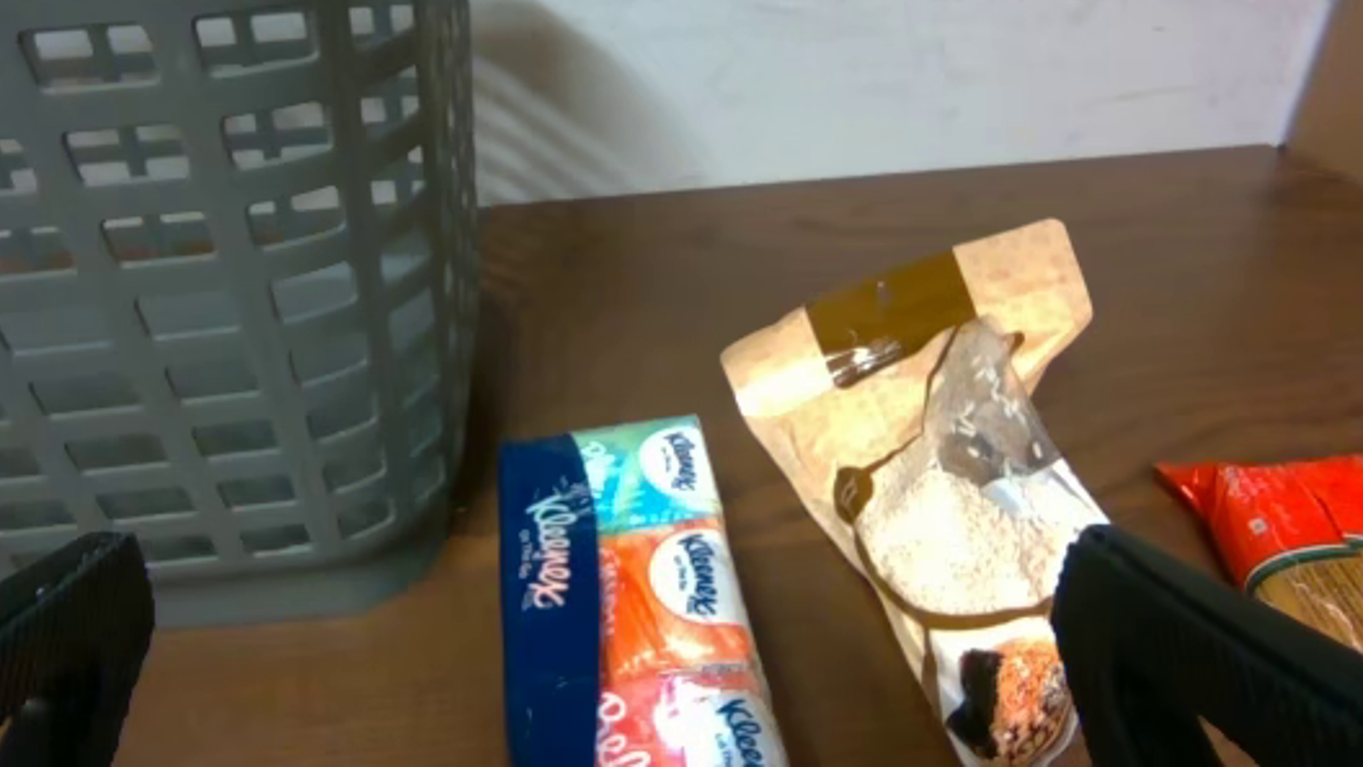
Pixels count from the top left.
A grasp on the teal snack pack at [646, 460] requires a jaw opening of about 0.041 m.
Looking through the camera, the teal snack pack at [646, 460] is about 0.289 m away.
